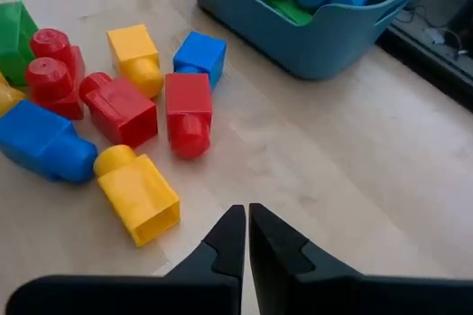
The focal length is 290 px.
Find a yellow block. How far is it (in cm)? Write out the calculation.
Position in the image: (144, 199)
Edge pixels: (112, 147), (163, 231)
Size in the image = √((163 - 112)² + (231 - 147)²) = 98 px
Real size ≈ 5.9 cm
Depth = focal length × real size / size in the image = 290 × 5.9 / 98 = 17.5 cm
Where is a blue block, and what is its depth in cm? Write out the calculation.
Position in the image: (33, 134)
Edge pixels: (31, 169), (57, 115)
Size in the image = √((57 - 31)² + (169 - 115)²) = 60 px
Real size ≈ 3.8 cm
Depth = focal length × real size / size in the image = 290 × 3.8 / 60 = 18.4 cm
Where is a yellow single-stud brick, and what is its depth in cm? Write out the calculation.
Position in the image: (134, 52)
Edge pixels: (115, 67), (158, 57)
Size in the image = √((158 - 115)² + (67 - 57)²) = 44 px
Real size ≈ 3.3 cm
Depth = focal length × real size / size in the image = 290 × 3.3 / 44 = 21.8 cm
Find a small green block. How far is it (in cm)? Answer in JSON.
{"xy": [5, 31], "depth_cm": 21.7}
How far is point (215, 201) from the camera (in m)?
0.197
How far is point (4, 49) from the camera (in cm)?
20.8
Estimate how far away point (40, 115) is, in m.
0.180
